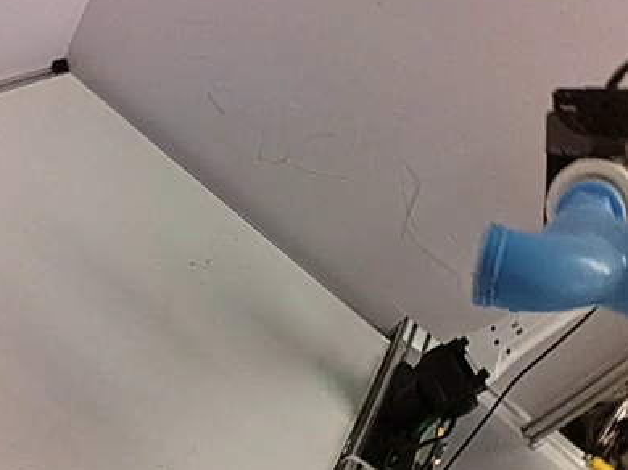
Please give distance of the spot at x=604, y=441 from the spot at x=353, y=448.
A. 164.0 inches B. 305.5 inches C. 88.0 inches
C. 88.0 inches
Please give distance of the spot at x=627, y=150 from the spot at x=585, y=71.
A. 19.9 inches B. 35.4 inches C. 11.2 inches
A. 19.9 inches
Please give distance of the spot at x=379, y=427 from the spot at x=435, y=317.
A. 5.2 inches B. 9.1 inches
B. 9.1 inches
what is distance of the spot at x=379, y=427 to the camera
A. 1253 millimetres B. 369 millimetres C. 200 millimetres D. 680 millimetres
D. 680 millimetres
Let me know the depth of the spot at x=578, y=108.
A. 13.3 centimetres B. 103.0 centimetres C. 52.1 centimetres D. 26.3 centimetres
D. 26.3 centimetres
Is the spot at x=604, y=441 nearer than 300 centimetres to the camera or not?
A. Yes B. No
A. Yes
